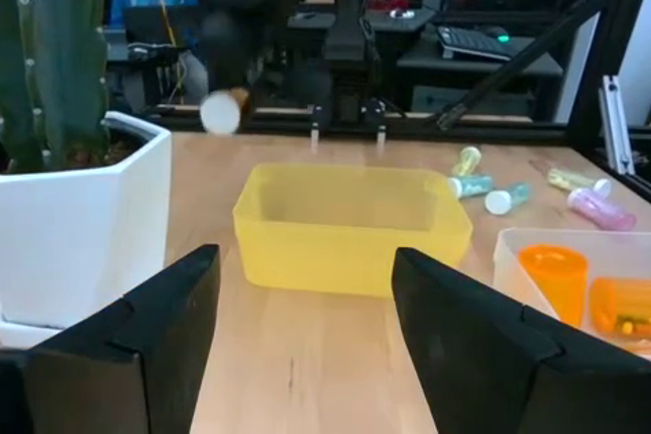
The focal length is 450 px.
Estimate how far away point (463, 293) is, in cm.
7.7
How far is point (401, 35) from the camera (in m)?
1.152
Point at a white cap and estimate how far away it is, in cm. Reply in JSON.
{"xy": [497, 201], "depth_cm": 49.0}
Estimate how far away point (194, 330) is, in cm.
8.4
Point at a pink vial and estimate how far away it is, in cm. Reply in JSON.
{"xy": [588, 205], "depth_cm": 47.9}
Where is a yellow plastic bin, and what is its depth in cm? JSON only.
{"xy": [326, 250], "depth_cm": 35.1}
